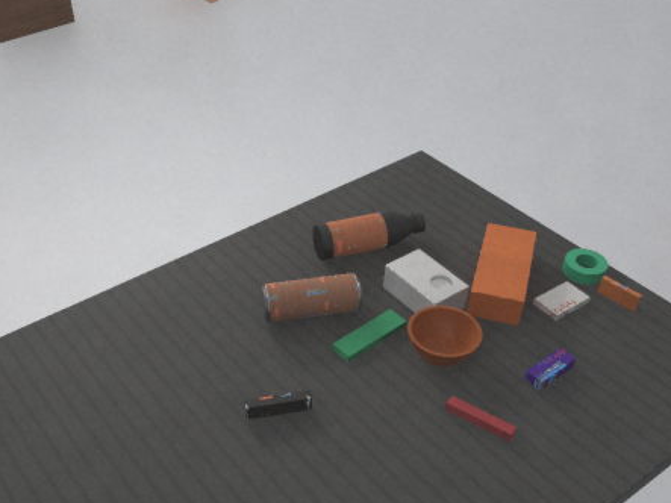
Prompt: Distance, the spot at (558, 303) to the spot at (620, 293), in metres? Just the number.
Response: 0.089

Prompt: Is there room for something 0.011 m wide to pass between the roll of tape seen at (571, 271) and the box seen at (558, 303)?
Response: Yep

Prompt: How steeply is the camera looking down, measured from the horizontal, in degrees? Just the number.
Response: 39

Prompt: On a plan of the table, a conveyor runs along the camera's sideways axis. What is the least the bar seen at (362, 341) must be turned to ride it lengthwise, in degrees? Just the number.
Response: 42

